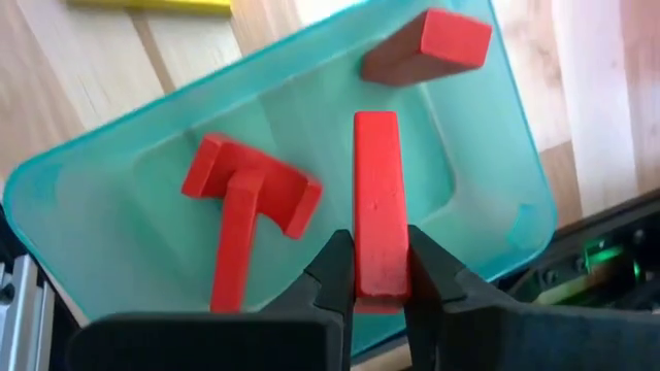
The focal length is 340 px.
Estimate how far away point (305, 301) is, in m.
0.063
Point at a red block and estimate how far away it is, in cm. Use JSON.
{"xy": [376, 196], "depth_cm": 9.7}
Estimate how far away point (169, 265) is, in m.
0.187
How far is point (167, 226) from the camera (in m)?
0.183
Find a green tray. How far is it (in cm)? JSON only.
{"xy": [485, 196], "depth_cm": 18.9}
